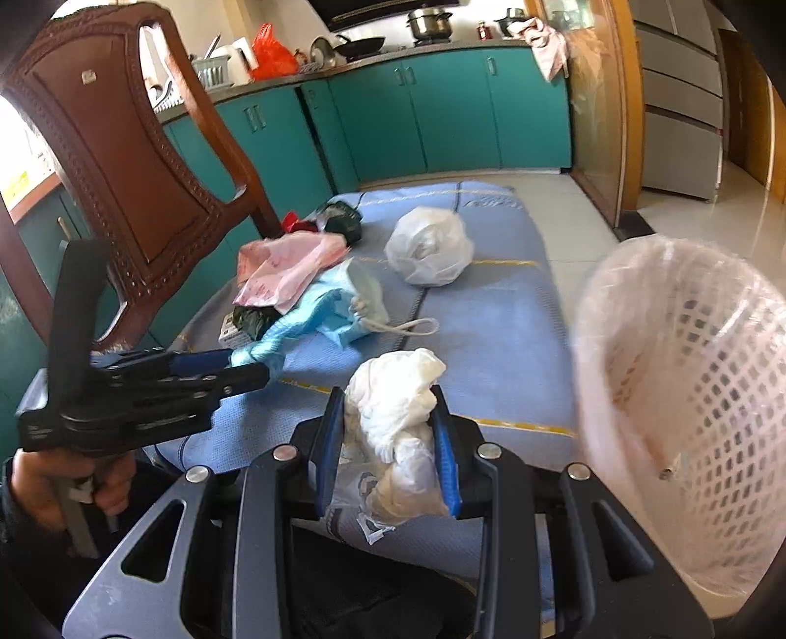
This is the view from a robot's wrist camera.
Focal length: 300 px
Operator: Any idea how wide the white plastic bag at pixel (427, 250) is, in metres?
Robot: 0.068
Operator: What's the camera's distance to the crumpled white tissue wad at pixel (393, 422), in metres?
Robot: 0.100
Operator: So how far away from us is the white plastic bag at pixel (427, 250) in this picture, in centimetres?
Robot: 23.4
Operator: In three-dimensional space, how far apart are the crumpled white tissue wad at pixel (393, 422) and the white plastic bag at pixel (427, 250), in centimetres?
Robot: 16.4
